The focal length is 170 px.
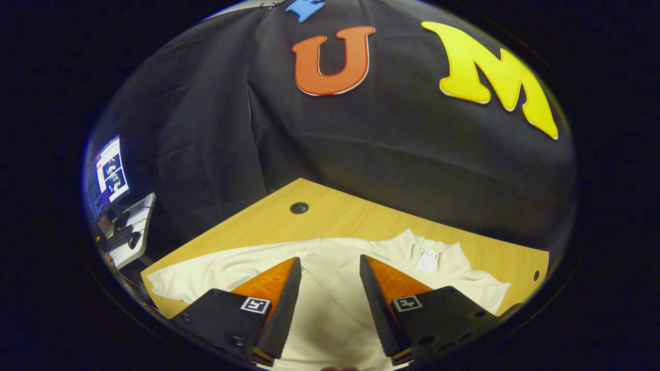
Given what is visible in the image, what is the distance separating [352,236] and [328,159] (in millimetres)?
272

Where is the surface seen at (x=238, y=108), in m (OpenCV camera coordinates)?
(-0.395, -0.397, 0.546)

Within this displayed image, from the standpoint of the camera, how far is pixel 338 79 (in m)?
0.341

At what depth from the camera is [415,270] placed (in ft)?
0.844

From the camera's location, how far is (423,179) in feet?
1.178

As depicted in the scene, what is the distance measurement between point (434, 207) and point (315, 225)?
12.54 inches

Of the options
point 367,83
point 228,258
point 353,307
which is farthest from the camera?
point 367,83

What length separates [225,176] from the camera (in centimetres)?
64.1

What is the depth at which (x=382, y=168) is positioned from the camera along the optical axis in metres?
0.414

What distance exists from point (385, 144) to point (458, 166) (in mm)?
190

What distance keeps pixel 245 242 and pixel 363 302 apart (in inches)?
12.01

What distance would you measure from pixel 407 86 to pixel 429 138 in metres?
0.143

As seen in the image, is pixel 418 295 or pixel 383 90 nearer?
pixel 418 295

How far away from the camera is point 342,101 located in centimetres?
37.2

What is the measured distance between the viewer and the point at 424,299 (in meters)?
0.058

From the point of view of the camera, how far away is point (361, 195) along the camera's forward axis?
1.656 ft

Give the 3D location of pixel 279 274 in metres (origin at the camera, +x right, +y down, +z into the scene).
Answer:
(-0.040, 0.075, 0.108)

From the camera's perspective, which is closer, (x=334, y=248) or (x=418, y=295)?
(x=418, y=295)

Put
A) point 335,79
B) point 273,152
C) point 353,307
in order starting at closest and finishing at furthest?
point 353,307 < point 335,79 < point 273,152

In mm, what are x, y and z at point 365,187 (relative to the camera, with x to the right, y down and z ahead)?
(103, -7, 480)

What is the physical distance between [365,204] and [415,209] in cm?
14.9

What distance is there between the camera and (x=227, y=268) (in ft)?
0.841
